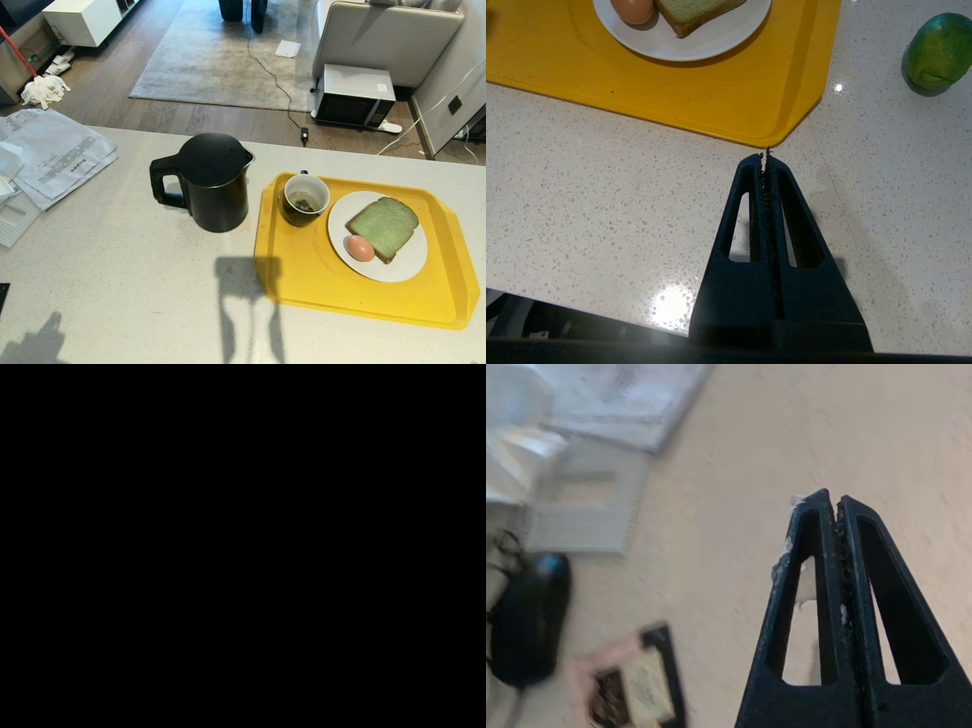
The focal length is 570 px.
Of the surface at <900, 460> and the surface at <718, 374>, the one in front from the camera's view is the surface at <900, 460>.
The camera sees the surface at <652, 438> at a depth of 0.54 m.
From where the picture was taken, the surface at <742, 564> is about 0.45 m away.
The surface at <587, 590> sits 0.51 m from the camera.
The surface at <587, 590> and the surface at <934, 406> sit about 0.33 m from each other.
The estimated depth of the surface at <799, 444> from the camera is 0.47 m.
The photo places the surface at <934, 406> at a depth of 0.43 m.
